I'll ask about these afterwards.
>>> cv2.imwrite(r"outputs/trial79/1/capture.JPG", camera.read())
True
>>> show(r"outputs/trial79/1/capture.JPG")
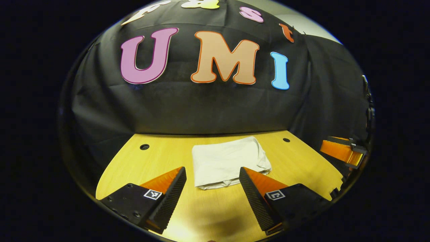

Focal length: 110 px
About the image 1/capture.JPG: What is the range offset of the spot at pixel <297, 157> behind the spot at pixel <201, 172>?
0.085 m

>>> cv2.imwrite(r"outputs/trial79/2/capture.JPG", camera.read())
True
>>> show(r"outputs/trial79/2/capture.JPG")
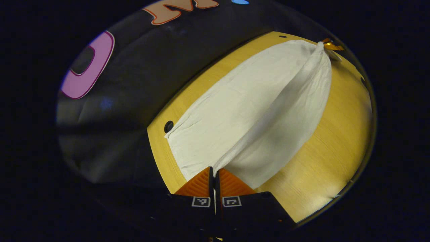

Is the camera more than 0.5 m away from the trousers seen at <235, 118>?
no

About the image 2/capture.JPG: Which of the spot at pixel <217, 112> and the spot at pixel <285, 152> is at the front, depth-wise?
the spot at pixel <285, 152>

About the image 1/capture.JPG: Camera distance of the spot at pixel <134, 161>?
0.358 m

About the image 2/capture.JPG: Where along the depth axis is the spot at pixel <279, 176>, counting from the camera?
0.162 m

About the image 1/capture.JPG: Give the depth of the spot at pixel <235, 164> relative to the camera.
0.345 m

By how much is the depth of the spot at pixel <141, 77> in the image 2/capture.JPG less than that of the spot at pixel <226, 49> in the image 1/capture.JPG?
0.048 m

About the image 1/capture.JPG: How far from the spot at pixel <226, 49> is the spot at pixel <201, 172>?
0.548 m

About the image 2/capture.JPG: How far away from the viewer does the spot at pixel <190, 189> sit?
0.083 m

